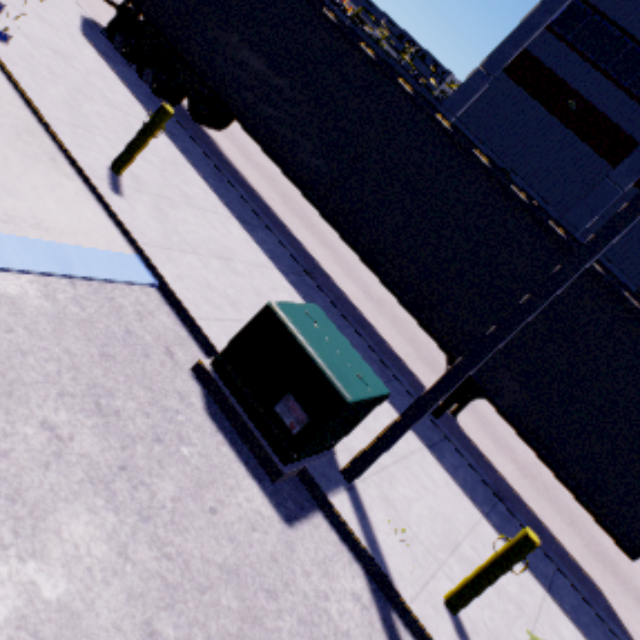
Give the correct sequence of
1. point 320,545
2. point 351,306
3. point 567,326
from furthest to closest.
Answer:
point 351,306 > point 567,326 > point 320,545

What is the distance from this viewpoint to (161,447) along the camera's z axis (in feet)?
20.9

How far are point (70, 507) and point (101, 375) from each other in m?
1.59

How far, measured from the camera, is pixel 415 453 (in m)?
10.6

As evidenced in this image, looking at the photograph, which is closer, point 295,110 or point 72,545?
point 72,545

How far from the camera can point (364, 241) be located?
12.8 m

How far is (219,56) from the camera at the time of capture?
14159 millimetres

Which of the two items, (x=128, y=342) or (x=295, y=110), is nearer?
(x=128, y=342)

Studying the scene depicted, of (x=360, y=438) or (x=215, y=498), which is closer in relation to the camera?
(x=215, y=498)

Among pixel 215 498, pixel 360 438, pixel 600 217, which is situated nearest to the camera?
pixel 215 498

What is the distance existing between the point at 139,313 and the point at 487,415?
10943 mm

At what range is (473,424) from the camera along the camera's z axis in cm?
1530

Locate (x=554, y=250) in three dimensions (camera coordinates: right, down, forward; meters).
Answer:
(3.80, -1.17, 11.52)

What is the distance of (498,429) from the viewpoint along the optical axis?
1662cm

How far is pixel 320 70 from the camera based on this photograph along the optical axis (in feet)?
43.4

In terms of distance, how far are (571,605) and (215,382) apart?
6.61m

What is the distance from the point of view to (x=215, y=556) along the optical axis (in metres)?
5.88

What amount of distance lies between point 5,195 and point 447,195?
7407mm

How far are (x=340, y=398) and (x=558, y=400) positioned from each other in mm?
5661

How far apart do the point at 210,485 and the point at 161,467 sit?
55 centimetres

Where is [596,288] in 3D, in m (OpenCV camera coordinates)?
(4.37, -0.55, 11.27)

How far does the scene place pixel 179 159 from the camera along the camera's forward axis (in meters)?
12.6

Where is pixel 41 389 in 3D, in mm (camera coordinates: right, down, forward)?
(-2196, 513, 5724)
